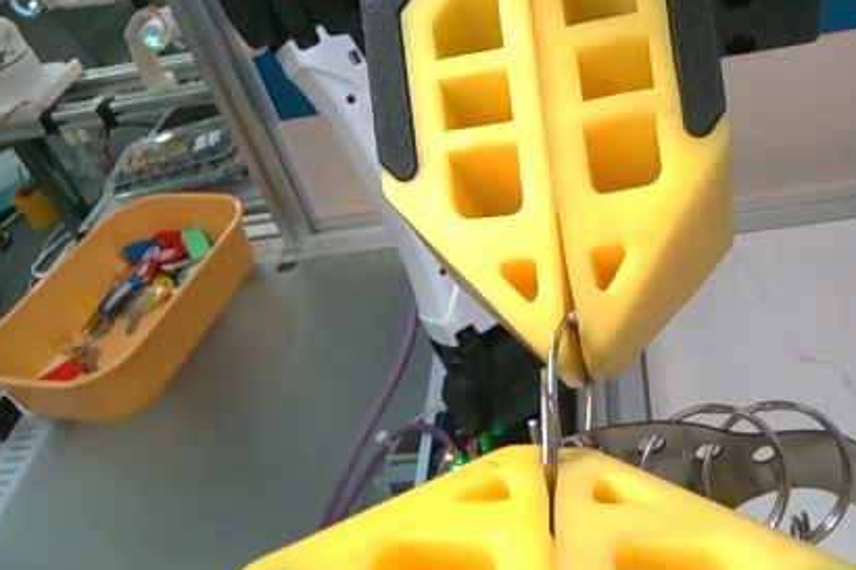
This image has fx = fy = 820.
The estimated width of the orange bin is 25 cm.
